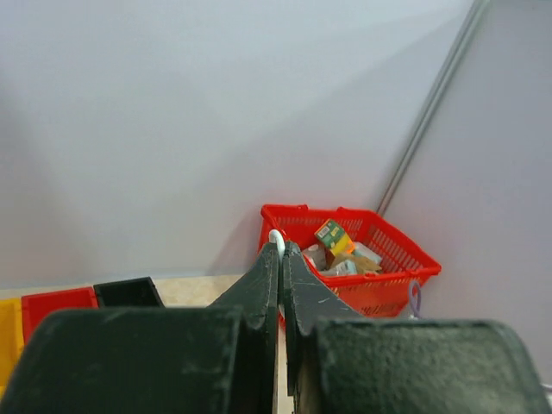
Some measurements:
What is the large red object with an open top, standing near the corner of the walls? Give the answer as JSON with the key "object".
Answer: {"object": "plastic basket"}
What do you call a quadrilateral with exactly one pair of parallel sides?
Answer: A trapezoid (or trapezium)
How far from the black tray at x=129, y=293 is the basket at x=388, y=259, in inches? Answer in JSON.
Answer: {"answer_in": 29.7}
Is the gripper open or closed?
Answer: The gripper looks closed, with its two dark fingers nearly touching at the tips.
I'm trying to figure out if the spot at pixel x=21, y=85 or the black tray at x=129, y=293 is closer to the camera. Which? Answer in JSON.
Answer: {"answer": "spot at pixel x=21, y=85"}
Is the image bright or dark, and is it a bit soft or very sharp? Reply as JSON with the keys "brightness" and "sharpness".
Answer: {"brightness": "bright", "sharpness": "a bit soft"}
